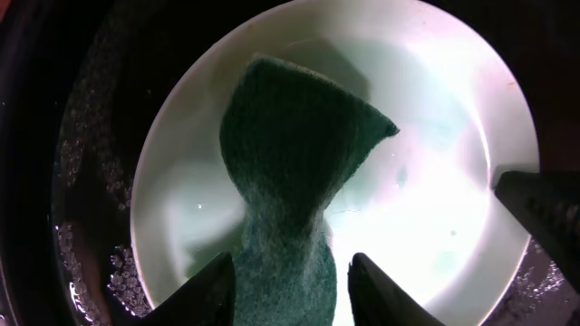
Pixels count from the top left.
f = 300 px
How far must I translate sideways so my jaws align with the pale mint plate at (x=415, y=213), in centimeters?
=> right: 6.5 cm
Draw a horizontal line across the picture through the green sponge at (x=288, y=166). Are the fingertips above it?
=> no
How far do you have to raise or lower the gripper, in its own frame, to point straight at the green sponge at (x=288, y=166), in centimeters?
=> up: 3.1 cm
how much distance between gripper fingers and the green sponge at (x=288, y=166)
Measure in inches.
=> roughly 1.3 in
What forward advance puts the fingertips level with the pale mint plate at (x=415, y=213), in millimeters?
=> roughly 56 mm
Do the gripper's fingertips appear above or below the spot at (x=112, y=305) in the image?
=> above
